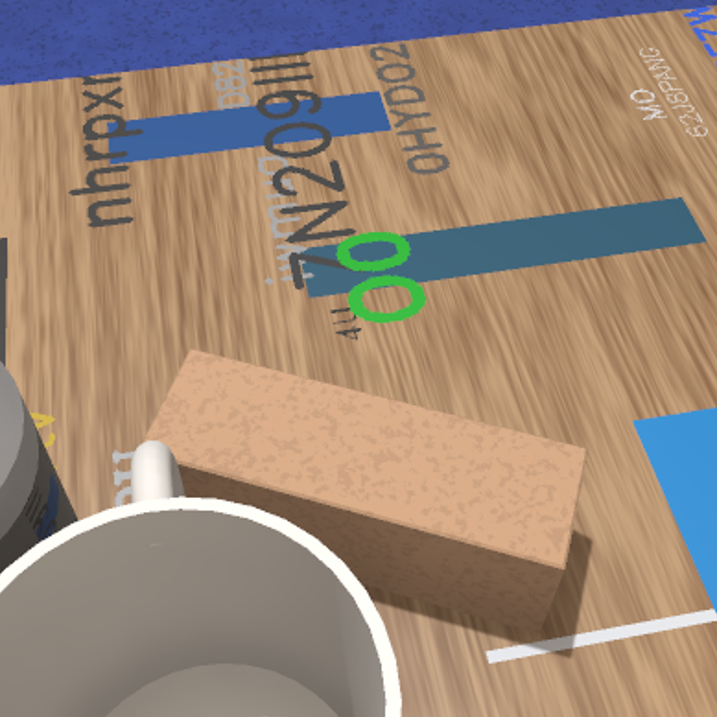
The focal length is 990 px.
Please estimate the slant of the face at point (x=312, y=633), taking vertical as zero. about 0°
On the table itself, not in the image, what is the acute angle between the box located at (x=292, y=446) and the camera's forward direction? about 74°
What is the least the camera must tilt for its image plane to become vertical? about 52°
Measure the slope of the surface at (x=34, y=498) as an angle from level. about 89°
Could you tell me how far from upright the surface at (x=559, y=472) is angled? about 90°
